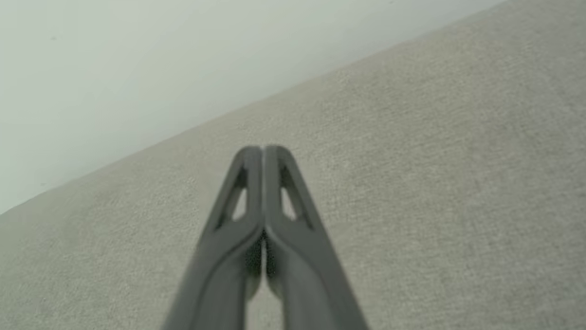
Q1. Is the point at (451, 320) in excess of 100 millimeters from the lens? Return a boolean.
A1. True

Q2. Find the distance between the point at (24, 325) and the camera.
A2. 39.8 centimeters.

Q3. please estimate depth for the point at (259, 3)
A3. 64.1 centimeters.

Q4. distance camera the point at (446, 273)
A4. 25.0 centimeters.

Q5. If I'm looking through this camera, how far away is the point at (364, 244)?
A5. 28.6 centimeters.

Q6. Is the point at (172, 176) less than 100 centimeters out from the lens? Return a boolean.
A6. True

